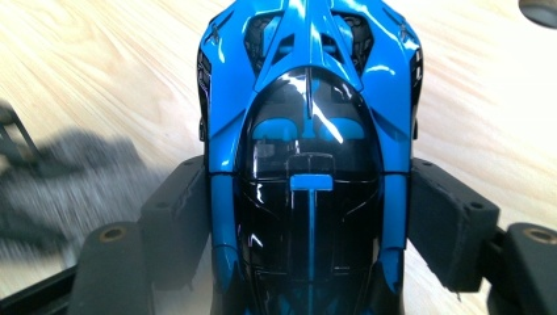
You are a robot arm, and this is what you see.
The direct distance between the blue toy car at (309, 151) and point (220, 59) works out to 4 cm.
The direct distance between point (497, 126) and point (409, 293) works out to 13 cm.
The direct distance between point (132, 124) and point (468, 263) works out to 24 cm.
Comparing point (409, 293) and point (431, 177), the smaller distance from the camera belongs to point (431, 177).
Between point (220, 59) and point (497, 126), the one more in the foreground is point (220, 59).
From the look of it, the blue toy car at (309, 151) is 7 cm from the camera.
As for point (132, 124) and point (476, 229), the farther away is point (132, 124).
The distance between the camera and point (468, 263) comes out to 6 cm.
